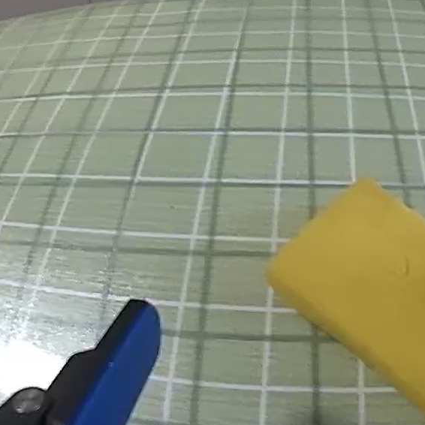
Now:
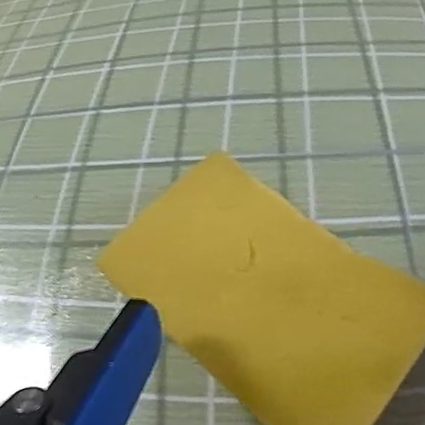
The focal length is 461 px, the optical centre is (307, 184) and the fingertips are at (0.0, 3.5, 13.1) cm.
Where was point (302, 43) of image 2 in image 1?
[347, 84]
